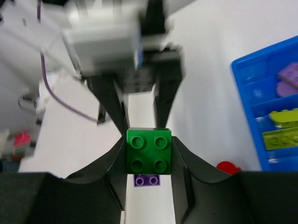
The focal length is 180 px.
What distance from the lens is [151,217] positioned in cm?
40.2

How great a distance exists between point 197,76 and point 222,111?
122 mm

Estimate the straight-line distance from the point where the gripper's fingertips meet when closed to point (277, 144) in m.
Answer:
0.265

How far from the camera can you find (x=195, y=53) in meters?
0.509

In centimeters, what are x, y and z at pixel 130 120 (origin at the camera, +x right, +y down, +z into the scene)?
(-6.4, 1.8, 54.9)

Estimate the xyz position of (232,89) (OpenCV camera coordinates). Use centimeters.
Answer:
(18.2, -5.6, 41.1)

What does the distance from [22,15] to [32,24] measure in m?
0.021

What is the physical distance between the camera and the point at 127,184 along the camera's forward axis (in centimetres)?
46.9

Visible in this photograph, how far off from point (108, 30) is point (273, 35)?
1.481ft

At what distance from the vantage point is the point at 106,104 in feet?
0.587

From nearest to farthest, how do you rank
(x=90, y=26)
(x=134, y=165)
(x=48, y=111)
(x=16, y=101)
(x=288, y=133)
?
(x=90, y=26), (x=134, y=165), (x=288, y=133), (x=48, y=111), (x=16, y=101)

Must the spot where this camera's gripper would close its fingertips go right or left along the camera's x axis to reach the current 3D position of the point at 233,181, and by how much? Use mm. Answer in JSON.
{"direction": "right", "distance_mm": 21}

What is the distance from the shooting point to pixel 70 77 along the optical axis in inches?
33.85

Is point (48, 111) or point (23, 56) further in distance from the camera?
point (23, 56)

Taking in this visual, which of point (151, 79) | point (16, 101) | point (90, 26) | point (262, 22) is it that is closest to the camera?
point (90, 26)

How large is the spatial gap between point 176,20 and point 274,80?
387mm

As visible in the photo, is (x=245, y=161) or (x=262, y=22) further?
(x=262, y=22)

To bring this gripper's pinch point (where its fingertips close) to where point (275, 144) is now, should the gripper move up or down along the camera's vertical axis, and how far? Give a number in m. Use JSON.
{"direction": "down", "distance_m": 0.029}

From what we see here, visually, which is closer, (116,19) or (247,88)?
(116,19)

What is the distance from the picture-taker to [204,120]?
421 millimetres

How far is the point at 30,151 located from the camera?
787 mm

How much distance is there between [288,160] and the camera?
304mm

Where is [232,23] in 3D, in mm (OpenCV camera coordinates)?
(211, -238, 480)

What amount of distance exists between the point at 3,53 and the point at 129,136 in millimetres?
1149

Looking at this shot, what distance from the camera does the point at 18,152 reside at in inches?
32.62

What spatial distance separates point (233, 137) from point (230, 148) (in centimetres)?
2.3

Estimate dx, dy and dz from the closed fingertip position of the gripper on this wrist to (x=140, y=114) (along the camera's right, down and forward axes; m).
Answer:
(-0.032, -0.019, 0.387)
